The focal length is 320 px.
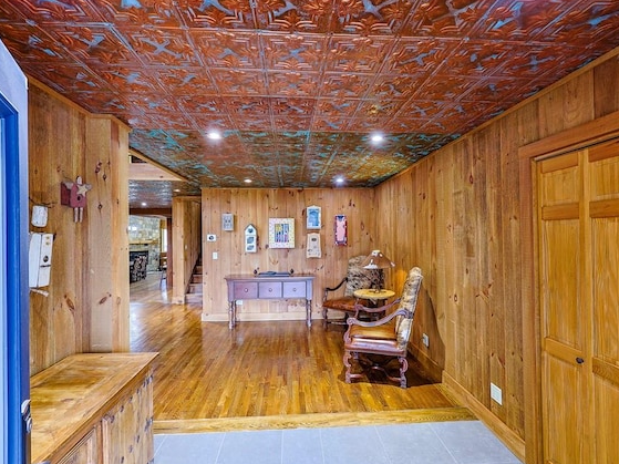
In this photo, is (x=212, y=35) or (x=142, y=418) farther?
(x=142, y=418)

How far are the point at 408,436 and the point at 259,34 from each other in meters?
2.74

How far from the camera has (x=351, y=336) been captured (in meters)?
3.37

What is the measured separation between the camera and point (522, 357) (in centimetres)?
213

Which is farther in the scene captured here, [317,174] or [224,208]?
[224,208]

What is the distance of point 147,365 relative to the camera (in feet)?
6.56

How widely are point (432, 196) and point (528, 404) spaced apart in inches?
83.2

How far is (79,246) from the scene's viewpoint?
2.11 metres

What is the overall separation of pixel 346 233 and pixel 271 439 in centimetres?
400

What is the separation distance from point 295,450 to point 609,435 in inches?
70.7

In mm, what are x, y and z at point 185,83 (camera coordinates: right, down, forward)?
(-681, -816, 1774)

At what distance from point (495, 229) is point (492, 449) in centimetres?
155

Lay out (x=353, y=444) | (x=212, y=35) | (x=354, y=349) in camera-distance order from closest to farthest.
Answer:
1. (x=212, y=35)
2. (x=353, y=444)
3. (x=354, y=349)

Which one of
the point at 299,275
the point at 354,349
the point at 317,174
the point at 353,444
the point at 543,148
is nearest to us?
the point at 543,148

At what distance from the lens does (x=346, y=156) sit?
3.66 metres

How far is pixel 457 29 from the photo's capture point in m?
1.31

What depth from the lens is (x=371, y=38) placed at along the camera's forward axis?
137 cm

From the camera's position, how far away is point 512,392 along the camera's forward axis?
87.7 inches

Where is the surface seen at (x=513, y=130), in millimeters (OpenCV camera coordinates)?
(1410, -704, 2201)

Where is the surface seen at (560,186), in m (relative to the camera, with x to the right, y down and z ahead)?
(1.47, -0.26, 1.86)

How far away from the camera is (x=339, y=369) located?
12.0 ft

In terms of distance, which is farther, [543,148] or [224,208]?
[224,208]

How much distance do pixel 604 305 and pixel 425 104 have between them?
148cm
